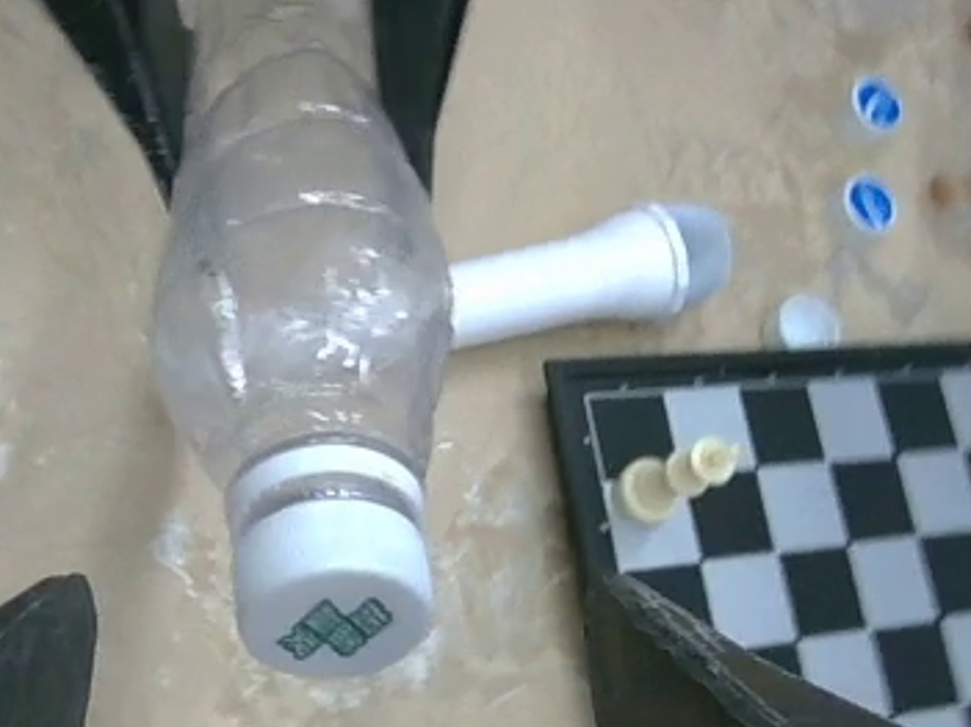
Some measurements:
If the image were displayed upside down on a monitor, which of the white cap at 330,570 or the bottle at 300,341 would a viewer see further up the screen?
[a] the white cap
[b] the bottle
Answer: [a]
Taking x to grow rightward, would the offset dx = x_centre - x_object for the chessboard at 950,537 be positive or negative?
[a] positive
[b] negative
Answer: [b]
